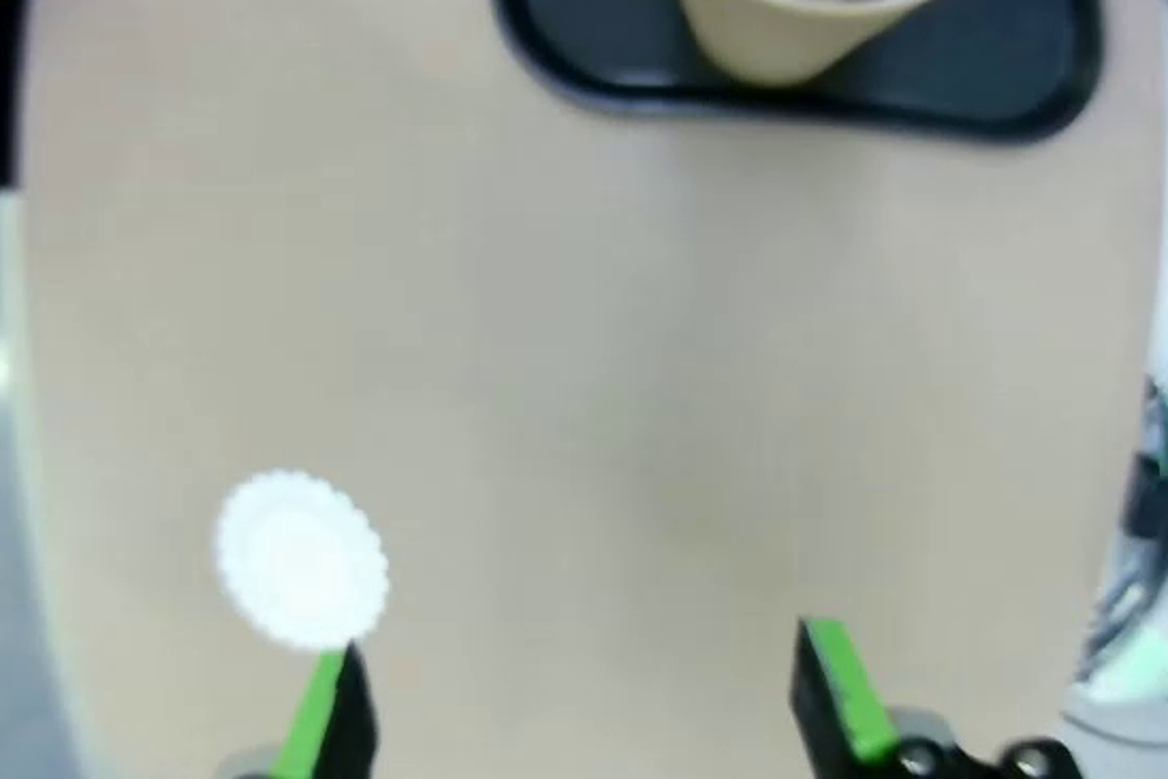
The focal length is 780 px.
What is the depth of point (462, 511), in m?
0.363
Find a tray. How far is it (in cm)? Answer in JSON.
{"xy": [569, 22], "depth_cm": 30.3}
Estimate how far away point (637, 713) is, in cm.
36.7
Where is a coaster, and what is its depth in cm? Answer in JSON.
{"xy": [300, 555], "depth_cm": 38.9}
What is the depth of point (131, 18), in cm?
34.7
